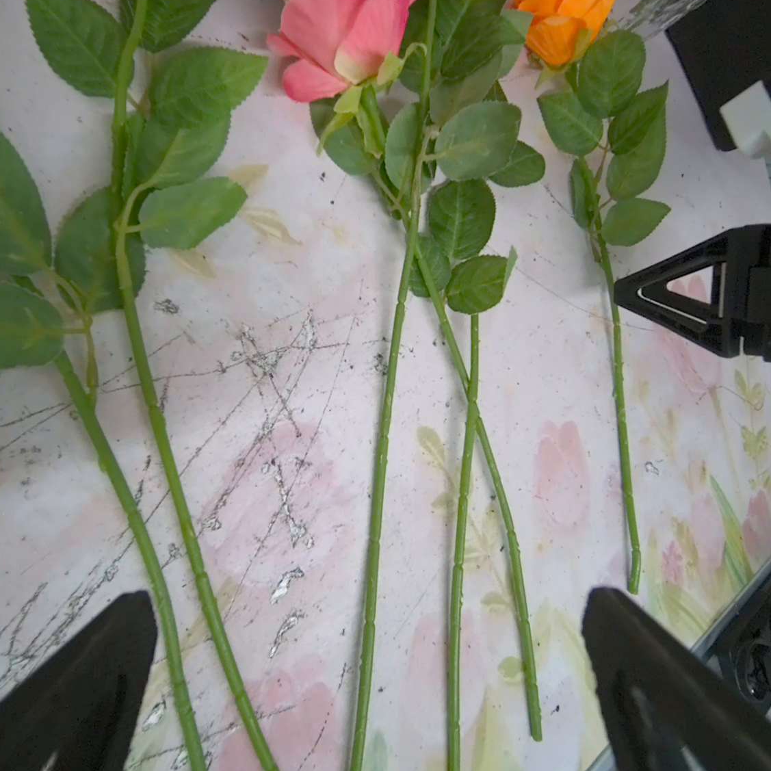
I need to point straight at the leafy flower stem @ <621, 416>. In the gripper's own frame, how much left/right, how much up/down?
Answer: right 18.8cm, down 10.5cm
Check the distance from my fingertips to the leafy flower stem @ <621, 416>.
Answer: about 31.1cm
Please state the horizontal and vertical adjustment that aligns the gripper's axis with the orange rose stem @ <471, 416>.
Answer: right 5.9cm, down 6.2cm
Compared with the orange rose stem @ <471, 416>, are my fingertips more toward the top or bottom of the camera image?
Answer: bottom
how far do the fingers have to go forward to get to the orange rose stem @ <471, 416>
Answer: about 16.1cm
